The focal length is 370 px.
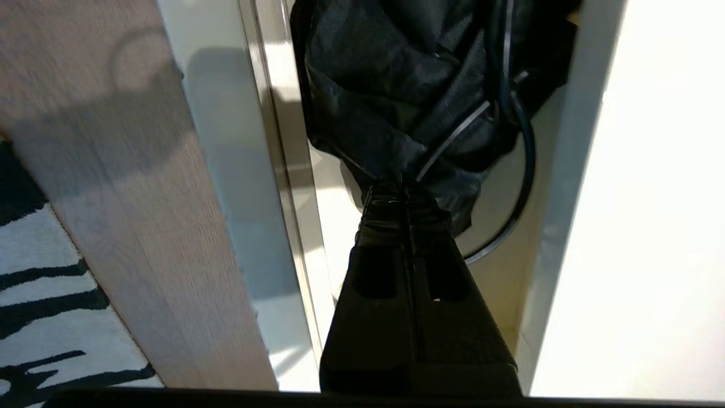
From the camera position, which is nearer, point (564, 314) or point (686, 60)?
point (686, 60)

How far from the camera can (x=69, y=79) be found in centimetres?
44.3

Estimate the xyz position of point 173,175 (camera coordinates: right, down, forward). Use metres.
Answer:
(-0.275, -0.043, 0.528)

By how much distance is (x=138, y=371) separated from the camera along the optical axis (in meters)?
0.673

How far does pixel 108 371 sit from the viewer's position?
0.655 meters

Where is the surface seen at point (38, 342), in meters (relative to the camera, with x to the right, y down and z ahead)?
(-0.531, 0.225, 0.594)

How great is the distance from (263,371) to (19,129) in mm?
593

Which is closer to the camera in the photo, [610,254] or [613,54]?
[613,54]

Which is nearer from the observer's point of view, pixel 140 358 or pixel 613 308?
pixel 613 308

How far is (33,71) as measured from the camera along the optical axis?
1.414ft

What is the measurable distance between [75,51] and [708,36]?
0.567m

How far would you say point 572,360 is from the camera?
19.3 cm

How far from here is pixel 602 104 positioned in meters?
0.115

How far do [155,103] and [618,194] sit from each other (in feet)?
1.705

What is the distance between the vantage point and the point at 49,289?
0.558 metres

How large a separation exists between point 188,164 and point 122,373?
439mm

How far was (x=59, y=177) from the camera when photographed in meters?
0.491
